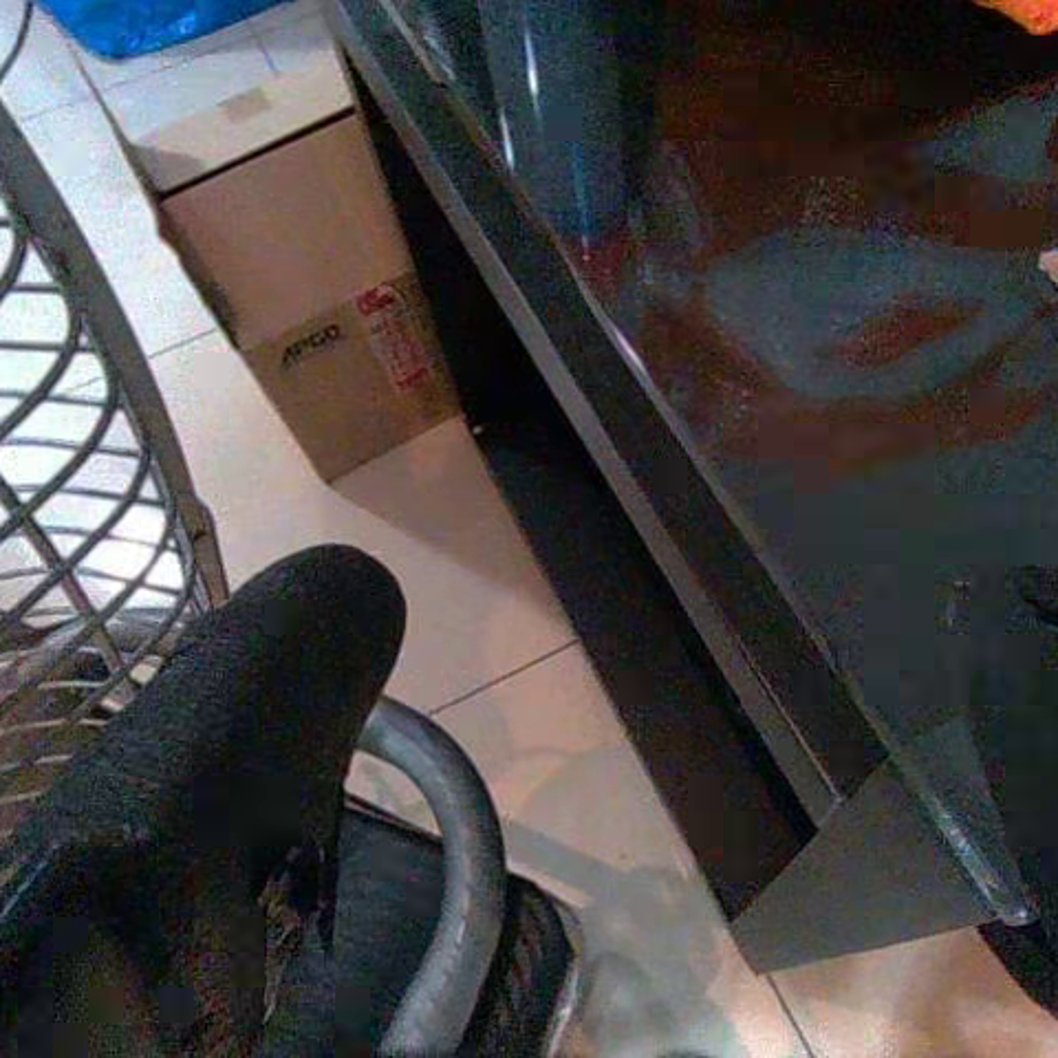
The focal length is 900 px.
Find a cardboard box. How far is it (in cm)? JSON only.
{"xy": [265, 186], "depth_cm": 80.8}
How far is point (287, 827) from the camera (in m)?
0.072
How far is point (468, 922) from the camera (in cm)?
30.7
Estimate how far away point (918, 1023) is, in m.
0.695
